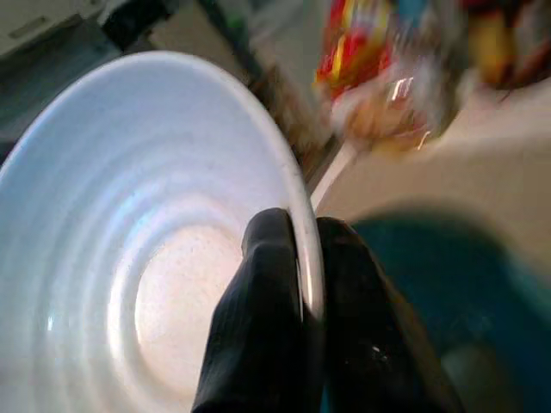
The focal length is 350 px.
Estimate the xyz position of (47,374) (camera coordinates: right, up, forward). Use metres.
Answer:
(-0.092, -0.070, 0.143)

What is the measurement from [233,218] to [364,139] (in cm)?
25.4

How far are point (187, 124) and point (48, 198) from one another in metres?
0.074

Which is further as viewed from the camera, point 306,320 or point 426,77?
point 426,77

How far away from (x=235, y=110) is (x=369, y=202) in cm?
27.4

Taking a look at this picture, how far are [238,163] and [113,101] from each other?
2.18 inches

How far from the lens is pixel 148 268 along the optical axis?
151 mm

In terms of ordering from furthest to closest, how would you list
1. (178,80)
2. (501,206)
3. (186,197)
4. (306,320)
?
(501,206)
(186,197)
(178,80)
(306,320)

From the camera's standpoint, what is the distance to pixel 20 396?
14.0 cm

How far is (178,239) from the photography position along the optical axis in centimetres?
14.5

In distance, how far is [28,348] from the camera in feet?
0.475

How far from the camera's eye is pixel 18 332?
0.146 m

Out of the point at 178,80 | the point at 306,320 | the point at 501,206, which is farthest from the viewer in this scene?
the point at 501,206

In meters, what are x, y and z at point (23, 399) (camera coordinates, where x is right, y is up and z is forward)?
(-0.099, -0.078, 0.139)

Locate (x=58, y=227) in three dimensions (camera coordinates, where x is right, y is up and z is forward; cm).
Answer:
(-9.6, -1.1, 15.5)

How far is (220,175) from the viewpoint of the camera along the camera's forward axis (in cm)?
12.8

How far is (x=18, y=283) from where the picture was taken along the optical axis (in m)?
0.150

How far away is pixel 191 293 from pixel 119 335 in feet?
0.139

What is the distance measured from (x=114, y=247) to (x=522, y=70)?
340mm

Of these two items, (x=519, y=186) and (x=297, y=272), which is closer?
(x=297, y=272)

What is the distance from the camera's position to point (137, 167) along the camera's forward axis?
0.148 meters

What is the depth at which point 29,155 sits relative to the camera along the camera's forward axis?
0.139 meters

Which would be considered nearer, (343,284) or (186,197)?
(343,284)
